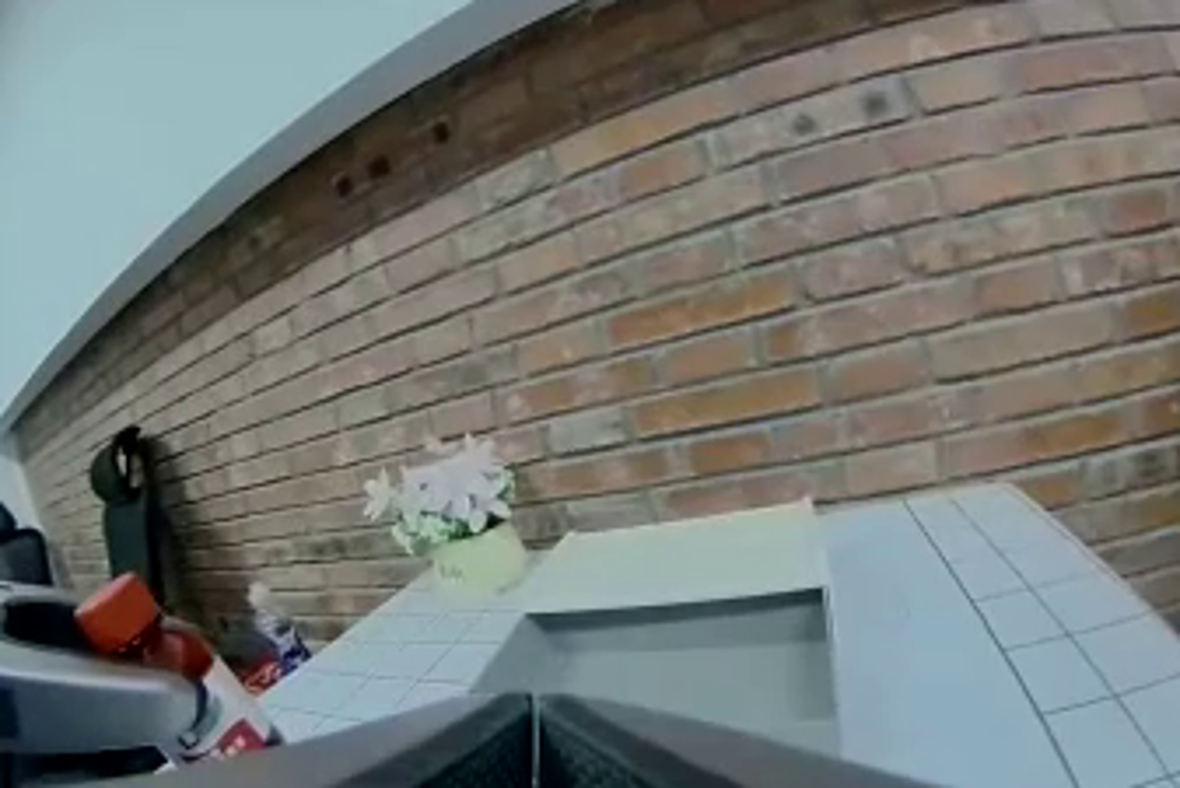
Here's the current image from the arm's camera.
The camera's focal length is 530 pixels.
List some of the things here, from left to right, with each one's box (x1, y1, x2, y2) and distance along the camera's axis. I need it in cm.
- plastic bottle: [74, 574, 277, 760], 17.7 cm
- white flower pot: [427, 522, 529, 595], 66.2 cm

